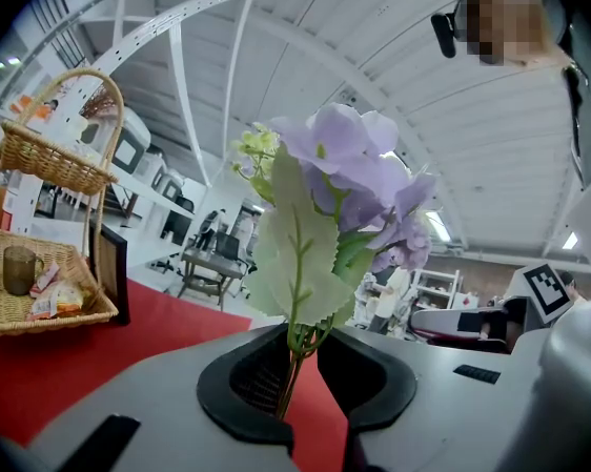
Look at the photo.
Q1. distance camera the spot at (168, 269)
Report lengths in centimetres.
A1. 210 cm

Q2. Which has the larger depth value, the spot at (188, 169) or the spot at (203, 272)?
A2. The spot at (203, 272)

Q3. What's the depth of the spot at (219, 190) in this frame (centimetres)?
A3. 431 cm

